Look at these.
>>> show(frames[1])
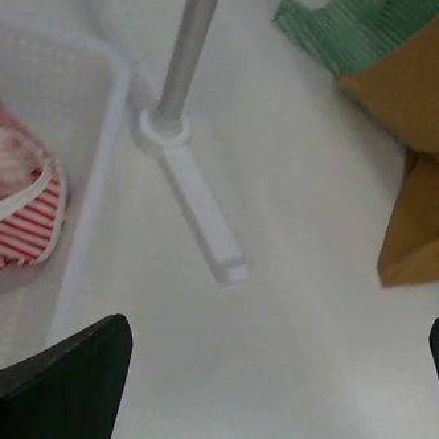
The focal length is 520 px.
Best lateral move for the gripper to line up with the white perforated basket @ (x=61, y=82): left.
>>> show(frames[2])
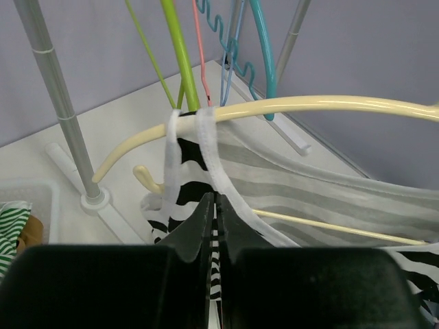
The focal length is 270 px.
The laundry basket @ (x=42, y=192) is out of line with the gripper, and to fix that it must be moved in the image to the right.
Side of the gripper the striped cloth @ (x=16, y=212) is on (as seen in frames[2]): left
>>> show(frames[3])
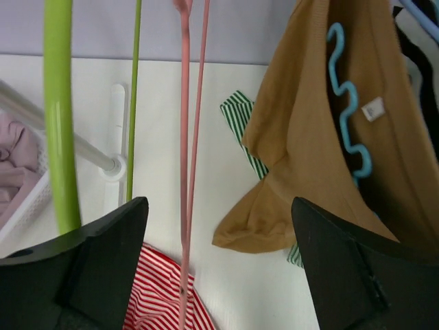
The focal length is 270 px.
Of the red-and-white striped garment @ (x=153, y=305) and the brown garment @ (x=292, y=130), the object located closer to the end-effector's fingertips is the brown garment.
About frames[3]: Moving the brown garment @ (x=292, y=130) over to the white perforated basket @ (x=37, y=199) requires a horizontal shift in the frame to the left.
